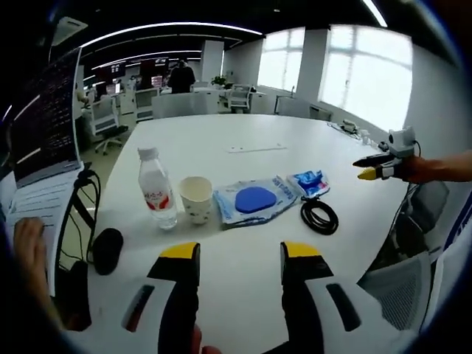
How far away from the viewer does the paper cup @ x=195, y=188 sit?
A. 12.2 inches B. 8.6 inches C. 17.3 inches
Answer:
A. 12.2 inches
